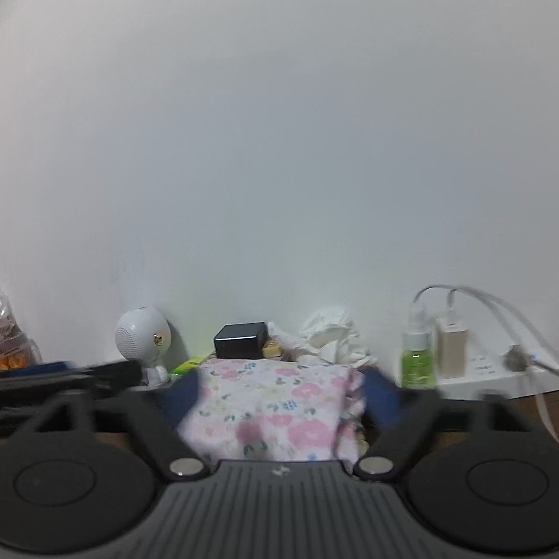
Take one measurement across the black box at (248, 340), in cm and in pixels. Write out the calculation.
Real span ≈ 6.2 cm
Opposite edges: (214, 344), (268, 339)
Span in the image = sqrt((268 - 214)^2 + (344 - 339)^2) = 54 px
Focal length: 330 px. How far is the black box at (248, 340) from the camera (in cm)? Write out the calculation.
Distance from the camera = focal length * real span / span in the image = 330 * 6.2 / 54 = 37.9 cm
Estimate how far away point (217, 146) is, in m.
0.375
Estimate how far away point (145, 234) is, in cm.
43.8
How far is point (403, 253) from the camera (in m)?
0.344
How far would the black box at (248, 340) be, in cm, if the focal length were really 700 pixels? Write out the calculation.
Distance from the camera = focal length * real span / span in the image = 700 * 6.2 / 54 = 80.4 cm
